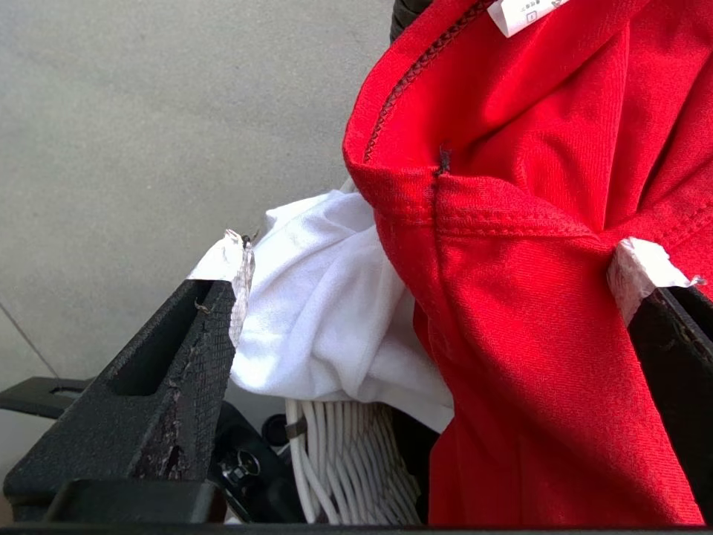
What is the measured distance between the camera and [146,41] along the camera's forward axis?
1.856 feet

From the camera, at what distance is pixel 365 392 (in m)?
0.193

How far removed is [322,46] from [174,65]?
17.3 centimetres

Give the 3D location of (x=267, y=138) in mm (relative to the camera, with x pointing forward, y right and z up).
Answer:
(544, -98, 143)

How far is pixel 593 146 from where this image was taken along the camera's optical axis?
0.418 feet

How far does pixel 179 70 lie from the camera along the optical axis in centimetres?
56.0

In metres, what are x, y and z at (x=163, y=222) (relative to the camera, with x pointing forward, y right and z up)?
(0.577, -0.223, 0.052)

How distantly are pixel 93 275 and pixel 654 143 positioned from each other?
2.025 feet

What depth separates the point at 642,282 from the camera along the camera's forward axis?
9.8cm

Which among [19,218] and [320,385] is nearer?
[320,385]

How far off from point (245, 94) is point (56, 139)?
0.241m

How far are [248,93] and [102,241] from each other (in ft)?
0.816

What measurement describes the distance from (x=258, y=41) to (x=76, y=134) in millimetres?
245

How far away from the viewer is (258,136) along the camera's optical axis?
546mm

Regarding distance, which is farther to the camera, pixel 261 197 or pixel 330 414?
pixel 261 197

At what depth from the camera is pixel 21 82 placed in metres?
0.599

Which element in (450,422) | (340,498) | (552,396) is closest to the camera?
(552,396)

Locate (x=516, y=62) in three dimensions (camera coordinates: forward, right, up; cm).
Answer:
(13.2, 4.5, 5.8)

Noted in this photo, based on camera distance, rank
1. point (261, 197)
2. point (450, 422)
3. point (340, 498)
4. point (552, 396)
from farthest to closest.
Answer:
point (261, 197)
point (340, 498)
point (450, 422)
point (552, 396)

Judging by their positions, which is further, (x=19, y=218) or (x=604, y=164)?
(x=19, y=218)

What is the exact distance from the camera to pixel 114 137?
58.1cm

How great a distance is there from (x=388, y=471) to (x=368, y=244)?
13.6 centimetres

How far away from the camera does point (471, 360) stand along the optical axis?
12.8 centimetres
